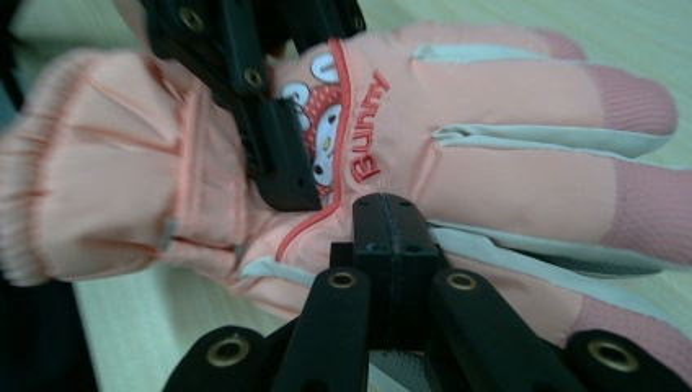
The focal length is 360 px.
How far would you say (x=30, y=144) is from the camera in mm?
97

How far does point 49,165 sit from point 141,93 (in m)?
0.031

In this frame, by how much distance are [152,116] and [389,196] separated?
0.253ft

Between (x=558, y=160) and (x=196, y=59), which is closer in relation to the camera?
(x=558, y=160)

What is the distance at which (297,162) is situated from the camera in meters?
0.116

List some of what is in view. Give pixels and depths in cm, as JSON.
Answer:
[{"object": "glove", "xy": [505, 139], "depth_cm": 8.4}]

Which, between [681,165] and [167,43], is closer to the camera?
[167,43]

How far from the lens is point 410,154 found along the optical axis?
0.091 m

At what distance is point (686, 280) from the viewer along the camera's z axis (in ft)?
0.474

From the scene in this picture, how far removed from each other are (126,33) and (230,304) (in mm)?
220

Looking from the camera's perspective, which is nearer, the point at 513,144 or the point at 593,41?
the point at 513,144

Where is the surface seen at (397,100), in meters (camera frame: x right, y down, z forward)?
(0.015, -0.027, 0.101)

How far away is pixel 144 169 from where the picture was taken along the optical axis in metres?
0.112

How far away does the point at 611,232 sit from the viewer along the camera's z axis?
0.078m

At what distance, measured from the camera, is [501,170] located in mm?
84

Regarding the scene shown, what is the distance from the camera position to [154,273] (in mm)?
158

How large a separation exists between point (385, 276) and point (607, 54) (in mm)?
233

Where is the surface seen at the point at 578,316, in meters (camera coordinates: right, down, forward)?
(0.049, 0.025, 0.074)
